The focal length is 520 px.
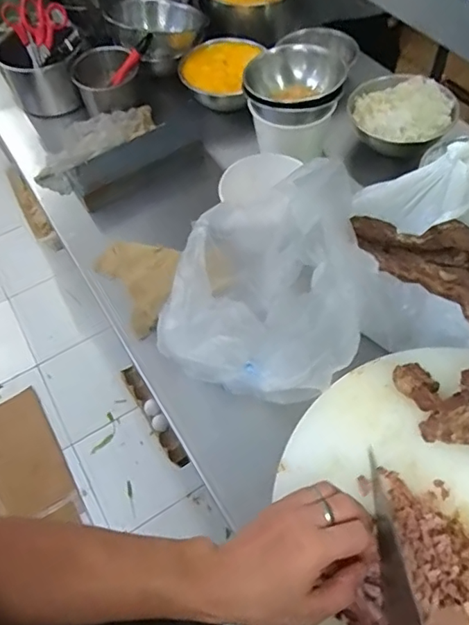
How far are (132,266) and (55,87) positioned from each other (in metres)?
0.414

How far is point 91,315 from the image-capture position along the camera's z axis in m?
1.827

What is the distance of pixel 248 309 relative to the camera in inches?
25.07

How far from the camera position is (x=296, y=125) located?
0.794 metres

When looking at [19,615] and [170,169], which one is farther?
[170,169]

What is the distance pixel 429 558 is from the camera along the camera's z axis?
44.7 cm

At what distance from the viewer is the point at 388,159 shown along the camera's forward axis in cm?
86.8

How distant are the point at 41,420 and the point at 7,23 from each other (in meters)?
1.140

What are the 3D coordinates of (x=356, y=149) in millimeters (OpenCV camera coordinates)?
(212, -284, 893)

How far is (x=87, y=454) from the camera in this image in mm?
1536

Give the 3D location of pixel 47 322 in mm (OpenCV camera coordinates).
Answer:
(-661, 32, 1855)

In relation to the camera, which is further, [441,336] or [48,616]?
[441,336]

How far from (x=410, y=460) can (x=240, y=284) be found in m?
0.300

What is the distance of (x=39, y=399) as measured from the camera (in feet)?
5.557

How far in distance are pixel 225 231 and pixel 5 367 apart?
149.0 cm

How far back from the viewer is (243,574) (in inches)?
15.69

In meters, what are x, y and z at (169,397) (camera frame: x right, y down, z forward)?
(-0.087, 0.113, 0.704)

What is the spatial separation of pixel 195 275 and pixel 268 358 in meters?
0.145

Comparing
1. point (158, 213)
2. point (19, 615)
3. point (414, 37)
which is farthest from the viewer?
point (414, 37)

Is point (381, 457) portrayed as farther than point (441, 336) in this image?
No

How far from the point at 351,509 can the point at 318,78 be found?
2.136 ft

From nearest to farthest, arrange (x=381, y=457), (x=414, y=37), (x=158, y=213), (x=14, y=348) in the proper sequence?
1. (x=381, y=457)
2. (x=158, y=213)
3. (x=414, y=37)
4. (x=14, y=348)

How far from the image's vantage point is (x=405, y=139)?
791 millimetres
